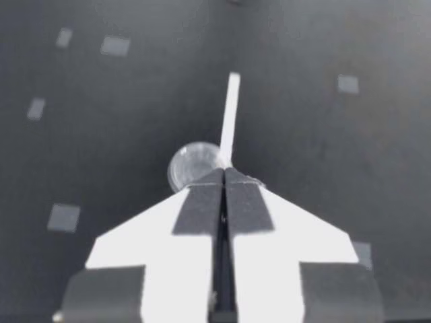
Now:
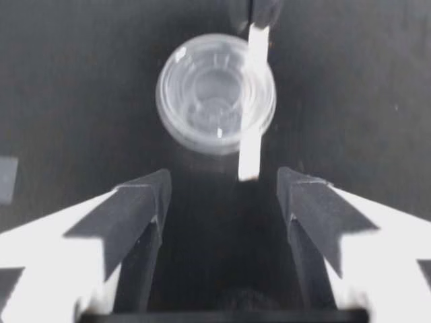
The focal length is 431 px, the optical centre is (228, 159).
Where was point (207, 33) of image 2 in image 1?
[196, 141]
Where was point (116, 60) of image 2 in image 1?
[142, 154]
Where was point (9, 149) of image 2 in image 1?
[75, 201]
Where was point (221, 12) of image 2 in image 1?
[206, 130]
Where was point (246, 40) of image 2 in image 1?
[218, 146]
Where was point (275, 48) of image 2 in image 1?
[236, 152]
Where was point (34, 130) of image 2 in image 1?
[91, 191]
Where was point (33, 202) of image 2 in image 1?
[87, 233]
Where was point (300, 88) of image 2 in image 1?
[250, 175]
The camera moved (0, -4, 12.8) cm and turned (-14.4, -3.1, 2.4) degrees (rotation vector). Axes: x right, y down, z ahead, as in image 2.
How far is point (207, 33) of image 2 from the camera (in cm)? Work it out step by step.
In image 1: (196, 141)
Lens distortion: small
Corrected for the turn = (196, 141) rotated by (14.4, 3.1, -2.4) degrees = (216, 30)
Shift in x = 216 - 207 = 9 px, too small to triangulate
Depth by eye ~ 20.1 cm
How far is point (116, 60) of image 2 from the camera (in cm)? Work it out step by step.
In image 1: (142, 154)
Lens distortion: small
Corrected for the turn = (142, 154) rotated by (14.4, 3.1, -2.4) degrees = (161, 47)
Shift in x = 161 - 116 = 45 px
Pixels from centre = 161 - 228 = -67 px
Depth = (focal length * move right - pixels from centre * move ahead) / shift = (431 * 0 - (-67) * 12.8) / 45 = (0 - (-857.6)) / 45 = 857.6 / 45 = 19.1 cm
